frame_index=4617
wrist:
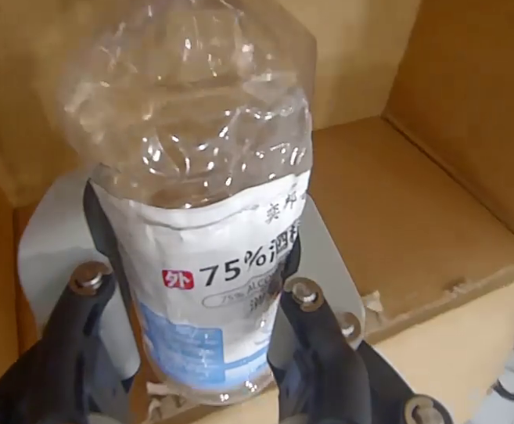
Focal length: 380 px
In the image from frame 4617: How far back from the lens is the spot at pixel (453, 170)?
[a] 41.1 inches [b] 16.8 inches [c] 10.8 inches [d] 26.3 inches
[c]

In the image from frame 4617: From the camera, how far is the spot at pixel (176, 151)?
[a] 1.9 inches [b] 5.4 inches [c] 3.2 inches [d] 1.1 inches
[c]

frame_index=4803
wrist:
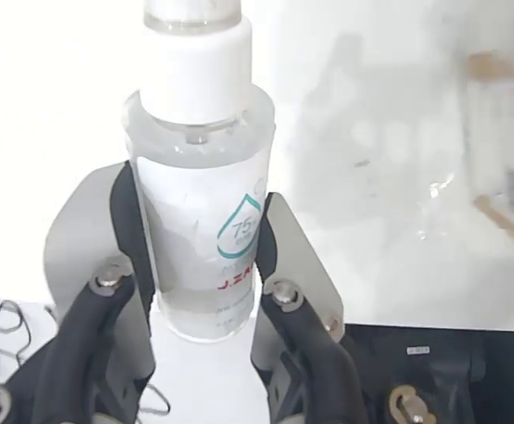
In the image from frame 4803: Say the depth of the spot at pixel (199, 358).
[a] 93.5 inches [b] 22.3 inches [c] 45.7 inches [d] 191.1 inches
[c]

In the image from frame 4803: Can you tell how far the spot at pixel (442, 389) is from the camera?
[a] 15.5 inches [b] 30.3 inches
[b]

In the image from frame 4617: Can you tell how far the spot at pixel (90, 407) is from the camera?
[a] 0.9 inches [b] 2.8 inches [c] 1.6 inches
[b]

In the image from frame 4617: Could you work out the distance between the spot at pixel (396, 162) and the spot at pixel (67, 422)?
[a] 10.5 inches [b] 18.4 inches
[a]

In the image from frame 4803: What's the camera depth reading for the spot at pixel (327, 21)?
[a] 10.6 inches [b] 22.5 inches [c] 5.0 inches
[a]

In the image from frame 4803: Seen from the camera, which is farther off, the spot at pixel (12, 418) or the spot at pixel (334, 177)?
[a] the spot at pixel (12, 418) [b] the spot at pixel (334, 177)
[b]

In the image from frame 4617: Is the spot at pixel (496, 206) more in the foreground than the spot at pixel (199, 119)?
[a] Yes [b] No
[b]

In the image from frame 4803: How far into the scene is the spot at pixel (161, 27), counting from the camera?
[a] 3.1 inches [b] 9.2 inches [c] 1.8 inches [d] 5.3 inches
[a]

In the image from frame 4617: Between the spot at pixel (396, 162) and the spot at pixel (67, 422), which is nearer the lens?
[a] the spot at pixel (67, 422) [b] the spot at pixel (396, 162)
[a]

